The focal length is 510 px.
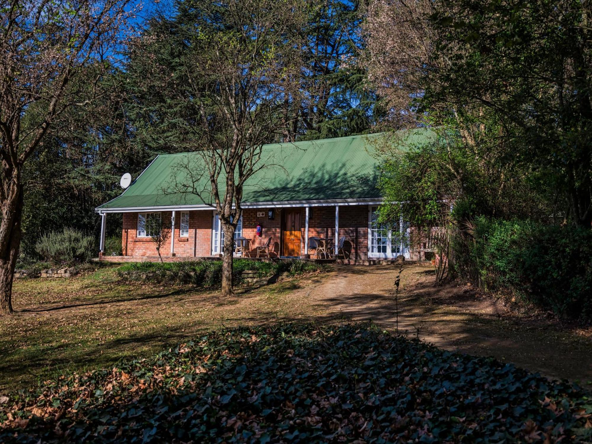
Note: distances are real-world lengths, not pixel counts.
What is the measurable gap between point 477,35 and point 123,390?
529 centimetres

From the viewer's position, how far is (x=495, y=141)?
1008 cm

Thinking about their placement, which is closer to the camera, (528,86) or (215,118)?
(528,86)

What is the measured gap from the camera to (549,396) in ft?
13.7

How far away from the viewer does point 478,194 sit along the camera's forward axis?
11.4m

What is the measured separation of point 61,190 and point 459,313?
2469 centimetres

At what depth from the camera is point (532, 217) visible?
37.4ft

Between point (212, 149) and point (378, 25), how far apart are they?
662 cm

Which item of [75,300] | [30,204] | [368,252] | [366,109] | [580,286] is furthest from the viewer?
[366,109]

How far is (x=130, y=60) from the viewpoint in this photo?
19453 mm

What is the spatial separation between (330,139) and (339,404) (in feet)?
61.7

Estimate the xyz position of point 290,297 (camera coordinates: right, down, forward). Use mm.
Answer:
(-131, 1799, 12125)

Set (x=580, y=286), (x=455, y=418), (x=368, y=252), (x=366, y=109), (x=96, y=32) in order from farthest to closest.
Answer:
(x=366, y=109)
(x=368, y=252)
(x=96, y=32)
(x=580, y=286)
(x=455, y=418)

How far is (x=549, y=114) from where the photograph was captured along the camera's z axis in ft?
26.6

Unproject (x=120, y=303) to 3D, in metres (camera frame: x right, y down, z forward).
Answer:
(-4.45, 2.06, 12.85)

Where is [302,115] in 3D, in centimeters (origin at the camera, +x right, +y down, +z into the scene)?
(23, -350, 1659)

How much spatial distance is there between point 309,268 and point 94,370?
895cm

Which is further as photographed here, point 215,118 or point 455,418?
point 215,118

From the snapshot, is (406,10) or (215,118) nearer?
(406,10)

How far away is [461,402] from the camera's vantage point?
4.08 m

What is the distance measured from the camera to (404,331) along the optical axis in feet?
25.6

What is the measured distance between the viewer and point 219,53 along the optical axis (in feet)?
45.0

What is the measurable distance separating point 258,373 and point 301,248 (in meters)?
15.1
